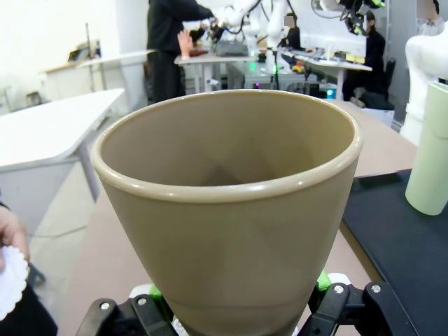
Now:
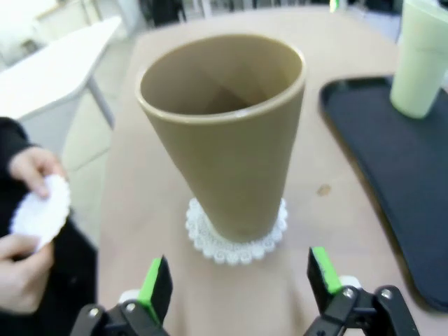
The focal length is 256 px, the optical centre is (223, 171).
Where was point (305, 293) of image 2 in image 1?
out of view
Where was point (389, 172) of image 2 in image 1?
[411, 280]
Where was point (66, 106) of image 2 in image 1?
[57, 170]
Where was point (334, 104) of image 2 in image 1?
[347, 205]
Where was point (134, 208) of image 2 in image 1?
hidden
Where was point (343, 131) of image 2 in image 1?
[359, 237]
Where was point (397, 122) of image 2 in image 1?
[414, 221]
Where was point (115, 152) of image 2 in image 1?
[88, 236]
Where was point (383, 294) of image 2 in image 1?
on the gripper
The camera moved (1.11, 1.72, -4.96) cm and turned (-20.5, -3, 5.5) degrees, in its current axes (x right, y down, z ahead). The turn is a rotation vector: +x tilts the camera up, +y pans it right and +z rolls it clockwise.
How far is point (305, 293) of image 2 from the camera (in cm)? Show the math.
In image 1: out of view, so can't triangulate
Estimated depth ≈ 18.8 cm
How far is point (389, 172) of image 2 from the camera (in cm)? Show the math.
In image 1: (411, 280)
Lens distortion: too large to triangulate
Estimated depth ≈ 24.2 cm
